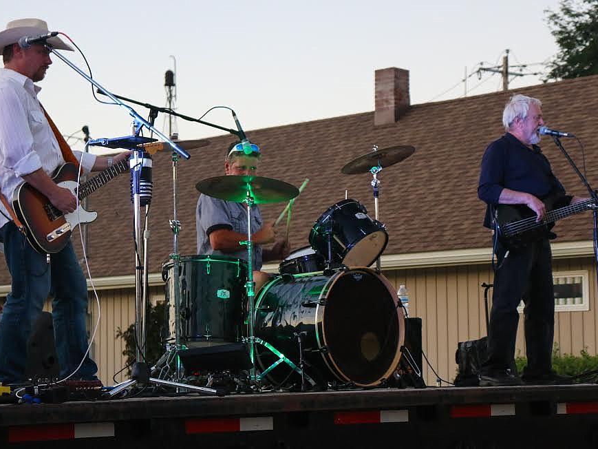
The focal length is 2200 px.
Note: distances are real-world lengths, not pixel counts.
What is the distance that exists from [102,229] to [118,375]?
7.02 metres

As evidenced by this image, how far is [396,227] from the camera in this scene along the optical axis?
3450cm

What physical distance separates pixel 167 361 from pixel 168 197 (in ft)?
98.4

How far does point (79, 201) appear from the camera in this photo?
11764 mm

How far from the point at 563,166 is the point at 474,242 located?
242 centimetres

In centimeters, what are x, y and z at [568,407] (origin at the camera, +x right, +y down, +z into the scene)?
(153, 104, 1252)

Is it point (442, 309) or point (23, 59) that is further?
point (442, 309)

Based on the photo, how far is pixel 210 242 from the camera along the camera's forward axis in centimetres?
1534

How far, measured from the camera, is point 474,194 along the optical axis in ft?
112

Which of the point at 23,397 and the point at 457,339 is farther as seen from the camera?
the point at 457,339

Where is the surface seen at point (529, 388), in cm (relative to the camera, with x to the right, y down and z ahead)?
(127, 90, 1210)

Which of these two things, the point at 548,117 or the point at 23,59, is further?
the point at 548,117

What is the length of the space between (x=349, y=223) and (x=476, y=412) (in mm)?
3856

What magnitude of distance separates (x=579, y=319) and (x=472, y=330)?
1928mm

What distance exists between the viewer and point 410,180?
36721 mm

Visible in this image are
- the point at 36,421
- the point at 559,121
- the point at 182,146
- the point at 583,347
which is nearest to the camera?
the point at 36,421

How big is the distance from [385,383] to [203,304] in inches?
51.9

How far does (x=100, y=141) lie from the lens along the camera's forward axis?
40.5ft

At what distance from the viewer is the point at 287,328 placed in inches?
540

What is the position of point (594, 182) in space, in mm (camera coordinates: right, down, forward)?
(4291, -605, 32037)

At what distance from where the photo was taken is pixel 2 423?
8.05m

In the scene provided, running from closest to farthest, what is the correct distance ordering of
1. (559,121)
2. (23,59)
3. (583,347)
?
(23,59) → (583,347) → (559,121)

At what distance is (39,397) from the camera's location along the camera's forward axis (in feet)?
29.8
